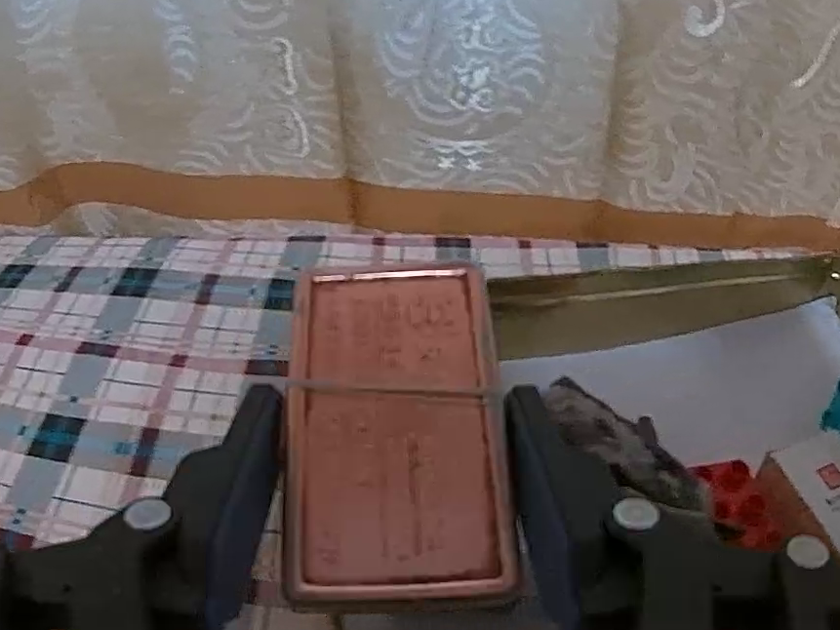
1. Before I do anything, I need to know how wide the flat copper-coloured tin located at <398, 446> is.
4.0 cm
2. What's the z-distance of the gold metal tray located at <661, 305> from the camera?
25.5 cm
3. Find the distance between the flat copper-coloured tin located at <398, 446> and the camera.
10.5 cm
